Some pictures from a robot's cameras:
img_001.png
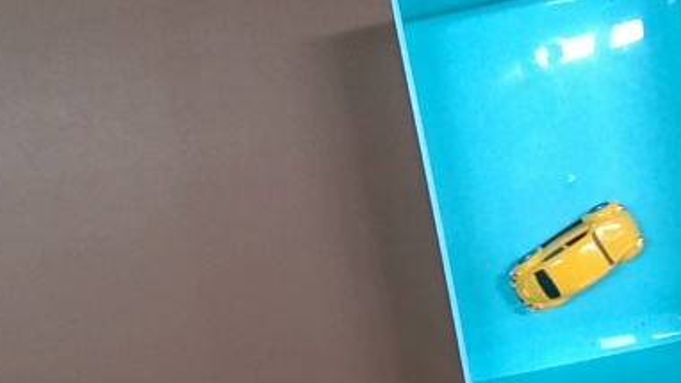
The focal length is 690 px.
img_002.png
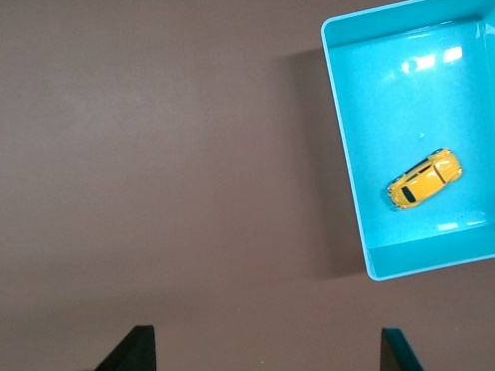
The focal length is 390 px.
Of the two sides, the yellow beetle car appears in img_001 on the right.
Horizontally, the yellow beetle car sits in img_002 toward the right.
